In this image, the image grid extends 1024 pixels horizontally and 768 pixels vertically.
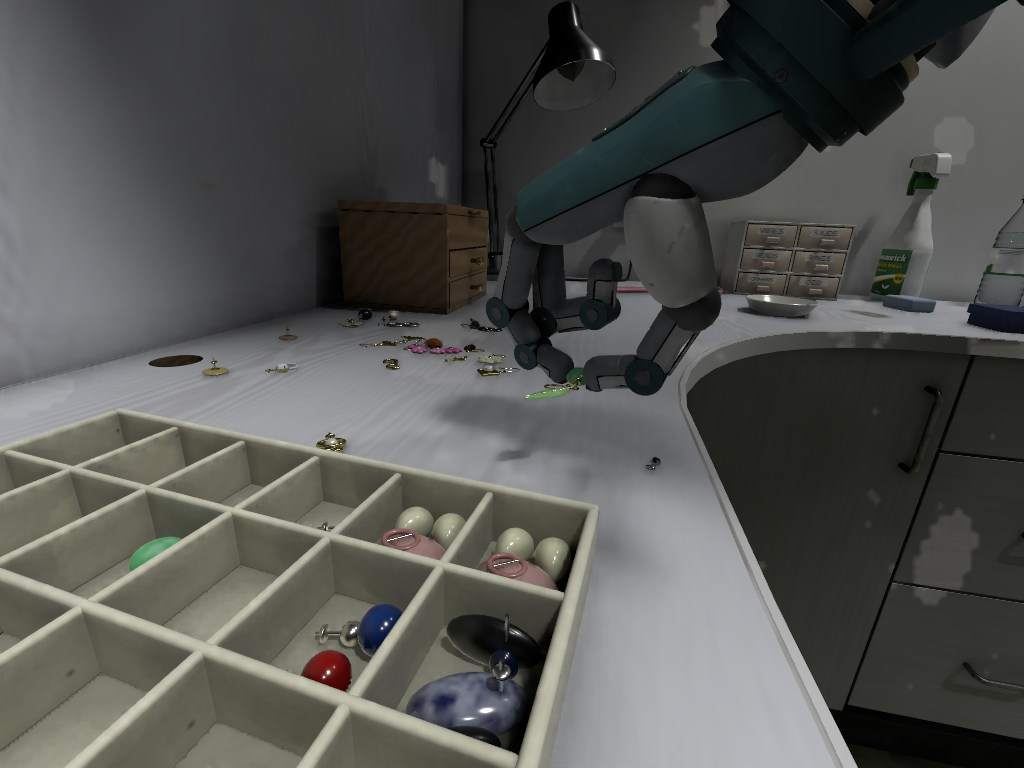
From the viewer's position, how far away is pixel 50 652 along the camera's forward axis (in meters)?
0.099

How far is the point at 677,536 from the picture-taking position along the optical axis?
0.177 m

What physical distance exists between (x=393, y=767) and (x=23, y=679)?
78 millimetres

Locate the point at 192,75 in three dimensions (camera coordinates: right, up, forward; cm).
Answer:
(-26.7, 25.8, 39.3)

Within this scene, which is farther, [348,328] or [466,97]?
[466,97]

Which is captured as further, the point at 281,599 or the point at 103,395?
the point at 103,395

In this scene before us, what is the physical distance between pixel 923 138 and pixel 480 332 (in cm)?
103.0

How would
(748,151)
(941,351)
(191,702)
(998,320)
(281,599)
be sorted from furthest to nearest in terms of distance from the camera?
(998,320), (941,351), (748,151), (281,599), (191,702)

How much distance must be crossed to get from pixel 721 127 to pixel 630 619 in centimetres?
15.4

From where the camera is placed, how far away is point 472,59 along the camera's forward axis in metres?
1.031

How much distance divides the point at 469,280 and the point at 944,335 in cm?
62.6

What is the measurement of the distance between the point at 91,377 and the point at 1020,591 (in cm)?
117.3

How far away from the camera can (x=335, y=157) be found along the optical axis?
60.4 centimetres

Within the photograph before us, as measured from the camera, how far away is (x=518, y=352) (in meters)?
0.235

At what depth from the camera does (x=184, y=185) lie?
0.396m

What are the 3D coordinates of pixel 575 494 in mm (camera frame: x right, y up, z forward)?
(27, -47, 201)

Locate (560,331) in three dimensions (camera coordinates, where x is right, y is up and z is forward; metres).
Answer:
(0.025, 0.027, 0.239)

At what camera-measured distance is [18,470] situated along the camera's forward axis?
0.167m

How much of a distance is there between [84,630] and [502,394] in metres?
0.235

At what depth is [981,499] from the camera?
687mm

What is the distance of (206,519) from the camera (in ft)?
0.473

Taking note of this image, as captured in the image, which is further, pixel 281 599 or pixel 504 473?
pixel 504 473

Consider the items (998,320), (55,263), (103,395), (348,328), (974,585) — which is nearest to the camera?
(103,395)
